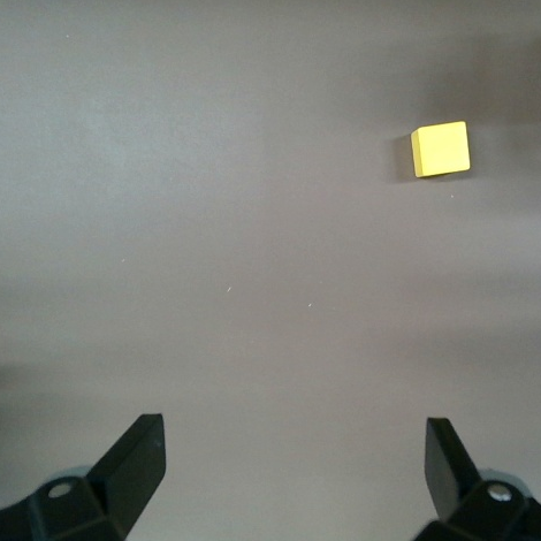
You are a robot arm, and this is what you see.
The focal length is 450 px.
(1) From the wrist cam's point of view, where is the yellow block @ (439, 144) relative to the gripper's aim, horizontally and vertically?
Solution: 12.8 centimetres to the right; 15.0 centimetres up.
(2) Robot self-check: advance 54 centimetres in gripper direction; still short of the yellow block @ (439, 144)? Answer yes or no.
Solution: No.
